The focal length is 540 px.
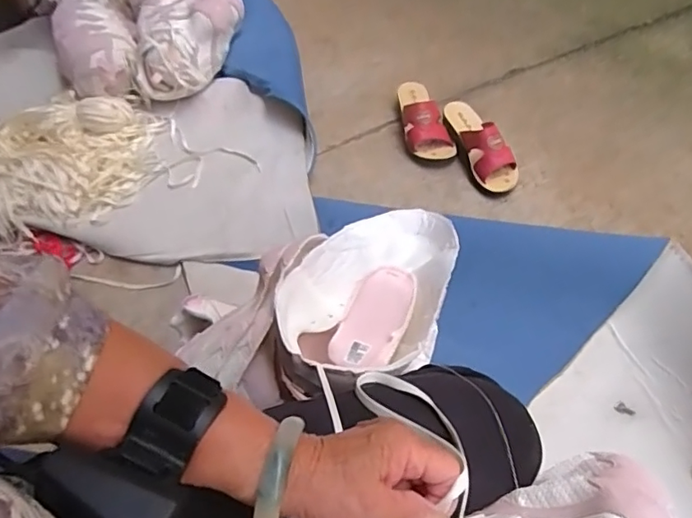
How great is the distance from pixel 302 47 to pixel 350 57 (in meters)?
0.128

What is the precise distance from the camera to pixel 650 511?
31.2 cm

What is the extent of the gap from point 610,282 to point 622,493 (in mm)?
536

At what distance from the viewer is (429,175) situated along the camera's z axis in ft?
3.398

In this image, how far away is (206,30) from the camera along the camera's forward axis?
113.4cm

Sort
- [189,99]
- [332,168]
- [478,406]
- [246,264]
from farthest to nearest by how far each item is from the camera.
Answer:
[189,99]
[332,168]
[246,264]
[478,406]

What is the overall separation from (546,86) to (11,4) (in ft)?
3.873

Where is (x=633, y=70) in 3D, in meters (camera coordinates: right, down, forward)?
(0.635, -0.415, 1.152)

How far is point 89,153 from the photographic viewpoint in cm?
109.7

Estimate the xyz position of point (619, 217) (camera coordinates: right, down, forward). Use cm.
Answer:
(48.7, -7.4, 92.4)

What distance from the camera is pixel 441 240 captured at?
572 millimetres

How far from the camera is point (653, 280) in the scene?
80.4 cm

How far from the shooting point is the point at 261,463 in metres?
0.285

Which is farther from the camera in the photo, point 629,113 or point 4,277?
point 629,113

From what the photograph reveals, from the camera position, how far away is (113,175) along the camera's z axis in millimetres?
1078

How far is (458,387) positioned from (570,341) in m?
0.458

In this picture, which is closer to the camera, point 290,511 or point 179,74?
point 290,511

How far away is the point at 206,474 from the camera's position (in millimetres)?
283

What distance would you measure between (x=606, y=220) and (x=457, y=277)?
305 millimetres

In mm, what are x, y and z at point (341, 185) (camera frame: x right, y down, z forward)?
(-5, -141, 1058)

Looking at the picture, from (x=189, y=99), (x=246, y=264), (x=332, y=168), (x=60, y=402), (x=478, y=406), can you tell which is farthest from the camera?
(x=189, y=99)

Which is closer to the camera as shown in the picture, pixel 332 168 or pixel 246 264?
pixel 246 264

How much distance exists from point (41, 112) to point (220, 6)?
0.399 meters
